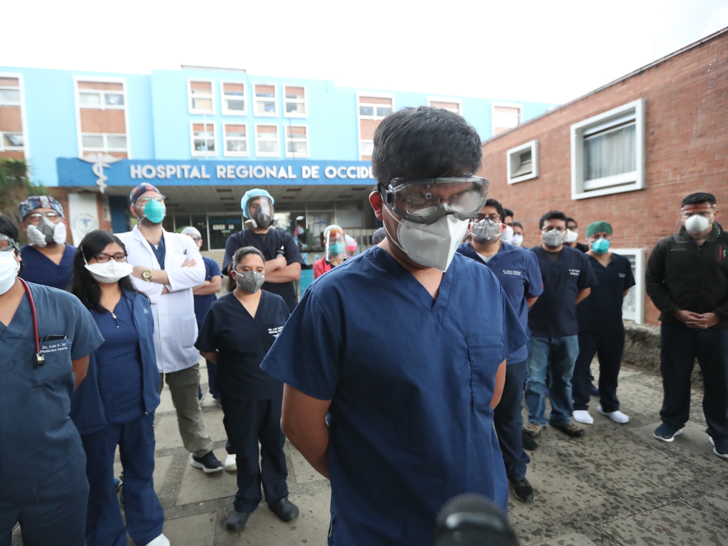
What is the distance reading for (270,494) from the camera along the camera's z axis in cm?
273

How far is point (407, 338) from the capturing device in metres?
1.13

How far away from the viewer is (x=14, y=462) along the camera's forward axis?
161 centimetres

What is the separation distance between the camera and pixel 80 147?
1835 cm

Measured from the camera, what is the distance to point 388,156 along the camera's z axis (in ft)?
3.79

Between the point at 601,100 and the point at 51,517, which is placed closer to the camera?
the point at 51,517

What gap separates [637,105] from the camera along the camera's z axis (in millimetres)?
7137

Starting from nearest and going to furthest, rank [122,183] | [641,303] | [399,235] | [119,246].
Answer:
[399,235] < [119,246] < [641,303] < [122,183]

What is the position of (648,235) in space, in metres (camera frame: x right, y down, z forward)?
(5.00, -0.66, 7.08)

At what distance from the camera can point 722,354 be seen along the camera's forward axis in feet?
11.6

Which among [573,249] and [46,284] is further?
[573,249]

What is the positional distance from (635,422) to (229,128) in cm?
2096

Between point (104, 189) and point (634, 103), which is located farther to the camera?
point (104, 189)

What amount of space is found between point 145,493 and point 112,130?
21632 millimetres

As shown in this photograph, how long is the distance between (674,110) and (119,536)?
28.9ft

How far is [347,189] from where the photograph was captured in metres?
16.7

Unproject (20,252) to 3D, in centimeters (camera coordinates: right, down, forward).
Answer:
(-176, -11, 197)

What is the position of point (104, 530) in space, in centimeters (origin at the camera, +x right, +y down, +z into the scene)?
(-150, 149, 224)

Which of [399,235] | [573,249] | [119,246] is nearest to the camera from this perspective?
[399,235]

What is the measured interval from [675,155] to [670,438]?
194 inches

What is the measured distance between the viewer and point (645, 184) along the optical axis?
23.3ft

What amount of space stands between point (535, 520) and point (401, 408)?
234 centimetres

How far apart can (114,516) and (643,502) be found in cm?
353
